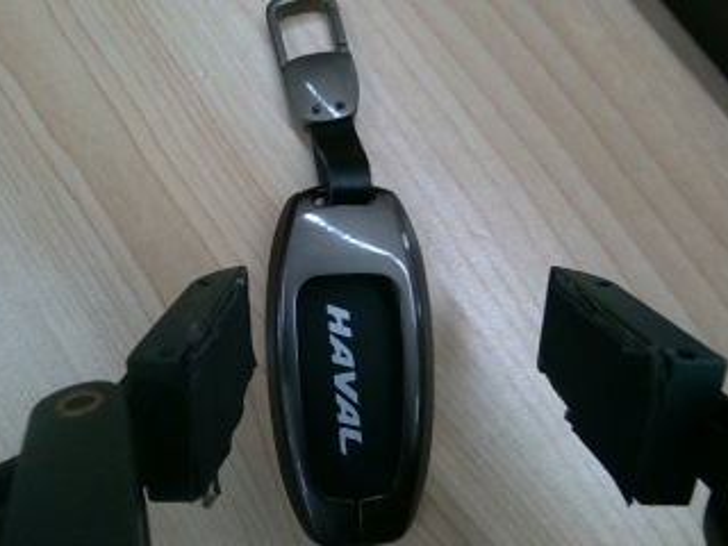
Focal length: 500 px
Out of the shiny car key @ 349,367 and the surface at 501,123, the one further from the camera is the surface at 501,123.
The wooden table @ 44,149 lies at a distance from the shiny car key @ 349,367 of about 10.7 centimetres.
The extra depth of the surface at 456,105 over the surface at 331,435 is 2.9 centimetres.
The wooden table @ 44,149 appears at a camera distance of 13.9 centimetres.
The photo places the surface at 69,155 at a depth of 13.9 centimetres.
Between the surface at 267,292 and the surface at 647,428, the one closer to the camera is the surface at 647,428.
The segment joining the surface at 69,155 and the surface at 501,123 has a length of 12.6 centimetres.
